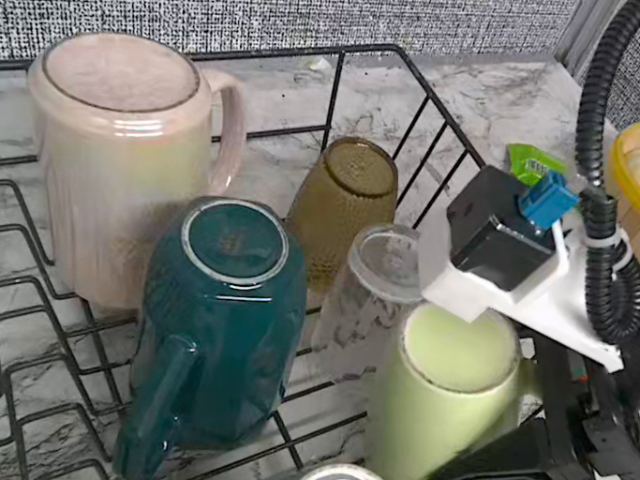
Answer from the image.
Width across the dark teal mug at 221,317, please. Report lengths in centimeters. 6.8 centimeters
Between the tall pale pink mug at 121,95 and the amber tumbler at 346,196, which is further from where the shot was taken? The amber tumbler
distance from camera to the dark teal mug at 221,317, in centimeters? 26.0 centimeters
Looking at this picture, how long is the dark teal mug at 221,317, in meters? 0.114 meters
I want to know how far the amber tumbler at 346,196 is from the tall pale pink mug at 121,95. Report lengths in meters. 0.131 meters
